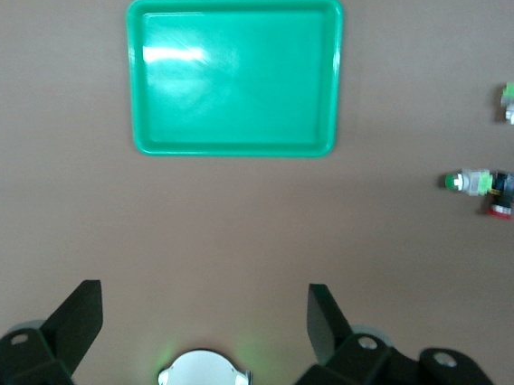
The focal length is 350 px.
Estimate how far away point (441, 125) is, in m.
0.591
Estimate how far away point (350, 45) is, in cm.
56.7
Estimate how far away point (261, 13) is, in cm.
55.8
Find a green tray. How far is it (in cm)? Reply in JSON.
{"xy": [235, 73], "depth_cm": 58.5}
